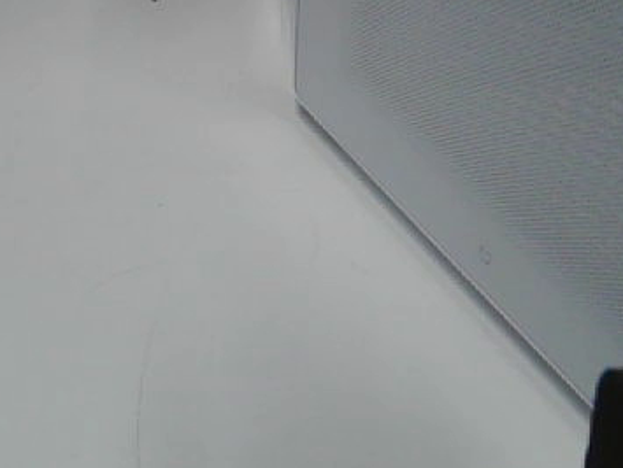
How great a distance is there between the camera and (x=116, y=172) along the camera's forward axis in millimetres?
511

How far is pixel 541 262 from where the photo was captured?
1.303 ft

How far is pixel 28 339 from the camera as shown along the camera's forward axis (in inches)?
16.85

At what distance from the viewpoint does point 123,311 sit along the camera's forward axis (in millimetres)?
442

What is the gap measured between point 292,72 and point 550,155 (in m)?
0.254

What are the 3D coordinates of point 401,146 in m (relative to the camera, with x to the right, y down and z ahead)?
(0.047, -0.046, 0.459)

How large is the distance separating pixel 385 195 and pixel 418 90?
92 mm

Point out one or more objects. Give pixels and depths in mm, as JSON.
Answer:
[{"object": "white perforated panel", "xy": [571, 137], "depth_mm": 349}]

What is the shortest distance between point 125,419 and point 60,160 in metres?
0.188

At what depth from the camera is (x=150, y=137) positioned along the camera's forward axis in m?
0.532

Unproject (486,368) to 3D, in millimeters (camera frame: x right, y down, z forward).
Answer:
(85, 66, 427)

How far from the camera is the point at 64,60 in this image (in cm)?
58.3

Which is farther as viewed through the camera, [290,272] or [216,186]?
[216,186]

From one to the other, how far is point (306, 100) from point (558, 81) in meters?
0.218

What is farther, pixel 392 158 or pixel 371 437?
pixel 392 158

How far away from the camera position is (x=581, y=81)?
1.094 ft

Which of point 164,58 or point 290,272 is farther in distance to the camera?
point 164,58

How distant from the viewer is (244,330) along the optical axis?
0.436m
